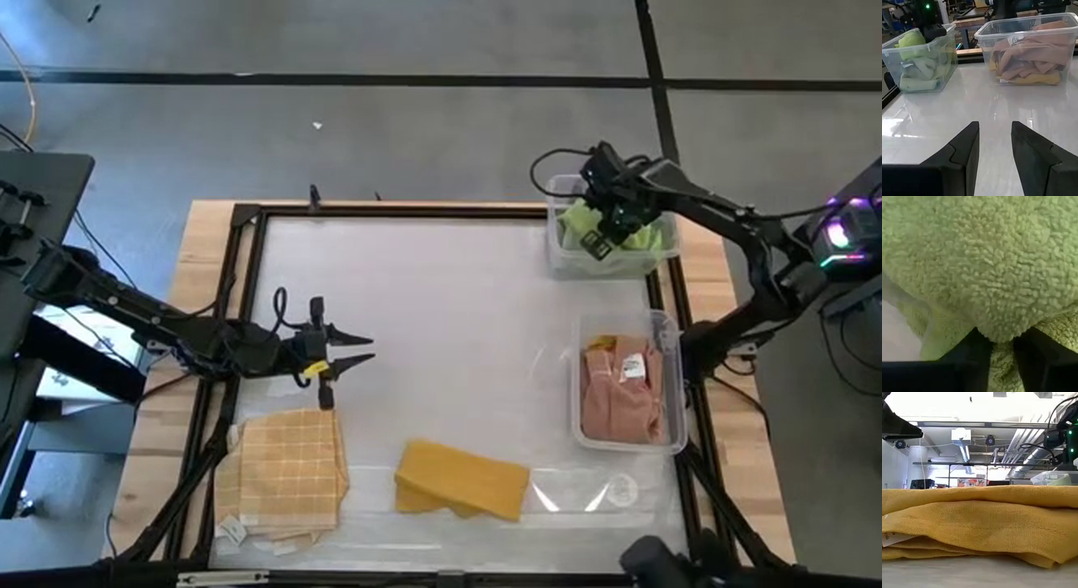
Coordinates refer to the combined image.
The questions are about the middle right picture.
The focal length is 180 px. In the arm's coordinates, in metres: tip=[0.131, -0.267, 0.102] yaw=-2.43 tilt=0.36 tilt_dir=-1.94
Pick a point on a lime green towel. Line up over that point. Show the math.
Lime green towel: pixel (1005, 267)
Spot straight below the gripper: (965, 292)
Error right in the image ≈ -0.010 m (measured parallel to the ground, though from here the point appears right of the landing spot)
Error up in the image ≈ 0.036 m
Image right, in the arm's axes = (cos(yaw), sin(yaw)) = (cos(-2.43), sin(-2.43)) = (-0.757, -0.653)
Image up, in the arm's axes = (-sin(yaw), cos(yaw)) = (0.653, -0.757)
Move = error right * image right + error up * image up = -0.010 * (-0.757, -0.653) + 0.036 * (0.653, -0.757) = (0.031, -0.021) m
Goal = tip + move = (0.131, -0.267) + (0.031, -0.021) = (0.162, -0.288) m
Length of the move = sqrt(0.031^2 + (-0.021)^2) = 0.037 m
Lined up to begin with (within 0.02 m)? 0.037 >= 0.02, so no
